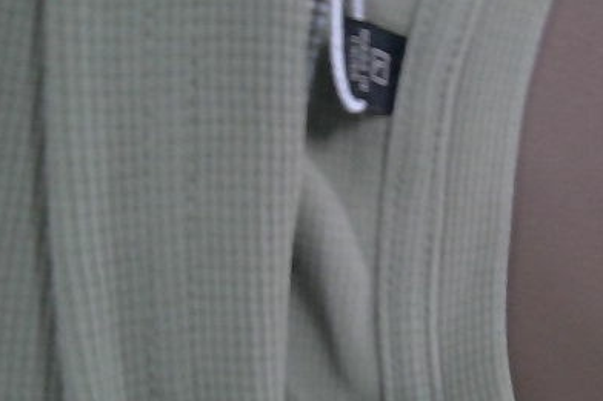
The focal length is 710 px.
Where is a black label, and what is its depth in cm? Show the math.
Location: (374, 48)
Edges: (362, 98), (376, 25)
Span in pixels = sqrt((376 - 362)**2 + (98 - 25)**2) = 74 px
Physical span ~ 1.5 cm
Depth = focal length * physical span / span in pixels = 710 * 1.5 / 74 = 14.4 cm
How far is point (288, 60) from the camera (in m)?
0.130
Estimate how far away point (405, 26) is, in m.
0.138
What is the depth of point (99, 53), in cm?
12.6
